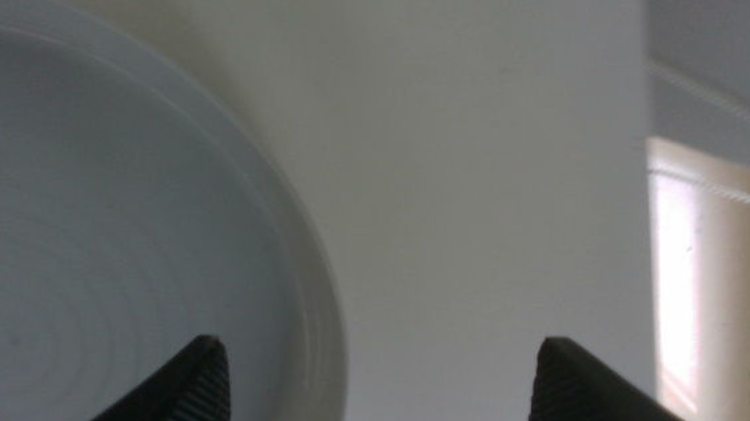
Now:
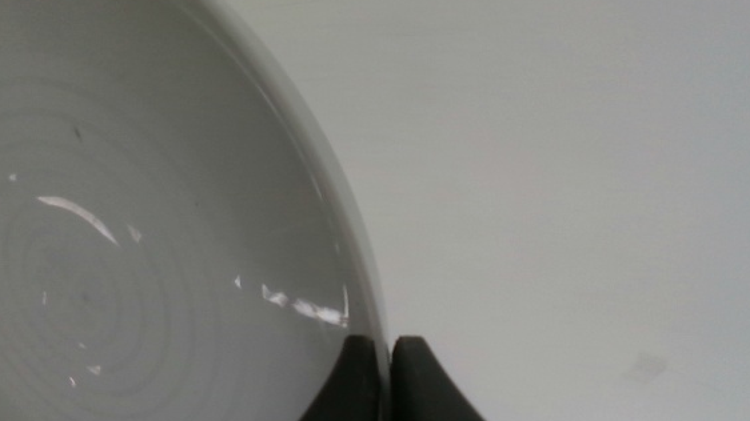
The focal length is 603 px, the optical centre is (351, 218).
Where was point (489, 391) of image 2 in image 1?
out of view
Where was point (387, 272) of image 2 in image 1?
out of view
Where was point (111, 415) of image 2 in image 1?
out of view
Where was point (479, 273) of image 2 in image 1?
out of view
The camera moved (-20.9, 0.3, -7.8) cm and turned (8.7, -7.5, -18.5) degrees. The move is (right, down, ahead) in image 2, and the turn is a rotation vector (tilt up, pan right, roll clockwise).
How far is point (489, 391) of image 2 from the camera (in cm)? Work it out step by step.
Match in image 1: out of view, so can't triangulate
Depth: about 27.6 cm
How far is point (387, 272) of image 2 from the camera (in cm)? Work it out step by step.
Match in image 1: out of view, so can't triangulate
Depth: about 27.5 cm
